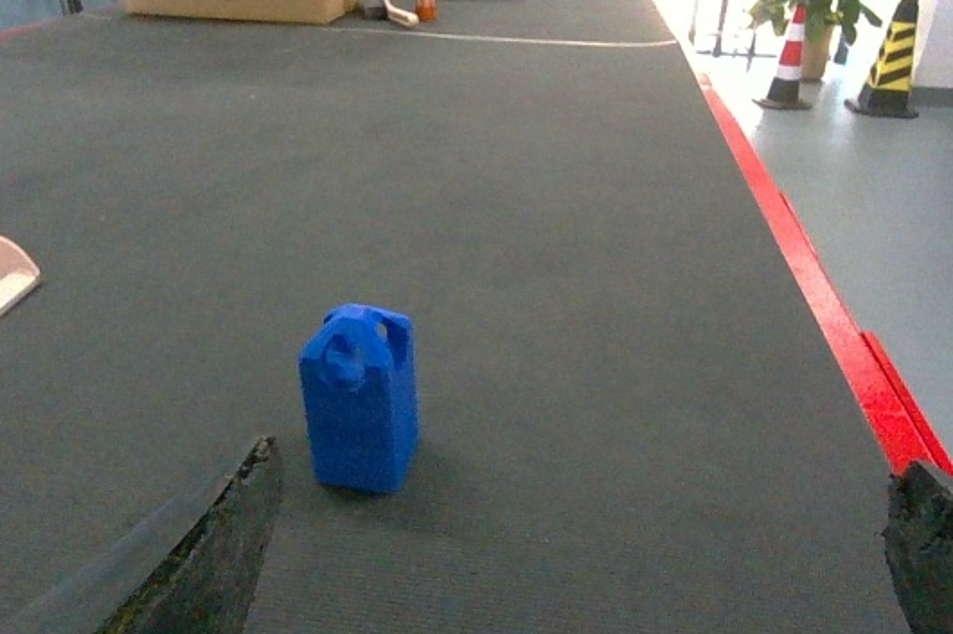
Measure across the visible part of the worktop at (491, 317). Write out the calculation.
True span: about 58.7 cm
Edges: (4, 317), (813, 317)
Span in the image = 813 - 4 = 809 px
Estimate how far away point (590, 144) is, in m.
0.88
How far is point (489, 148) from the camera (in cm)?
85.8
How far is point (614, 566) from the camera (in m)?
0.33
